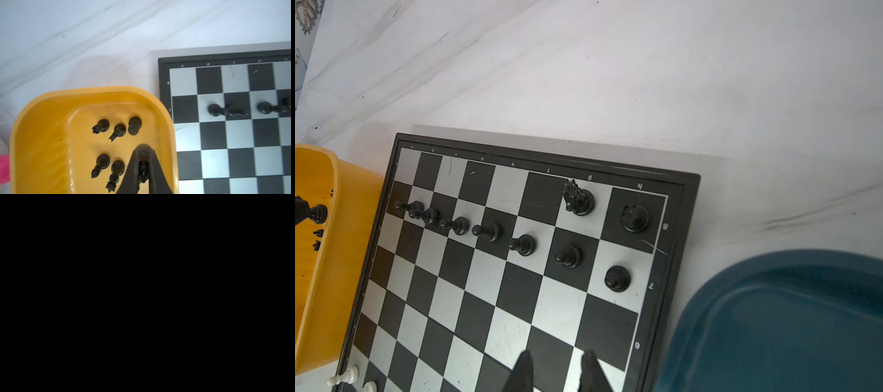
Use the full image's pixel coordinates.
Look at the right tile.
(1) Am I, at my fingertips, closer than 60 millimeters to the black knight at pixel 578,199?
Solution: No
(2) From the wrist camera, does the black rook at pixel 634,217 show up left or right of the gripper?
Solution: Right!
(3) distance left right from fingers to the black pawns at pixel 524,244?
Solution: 2.0 centimeters left, more or less.
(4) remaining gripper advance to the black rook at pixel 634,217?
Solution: Roughly 8.0 centimeters ahead of the tips.
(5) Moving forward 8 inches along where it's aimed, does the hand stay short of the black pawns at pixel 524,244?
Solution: No
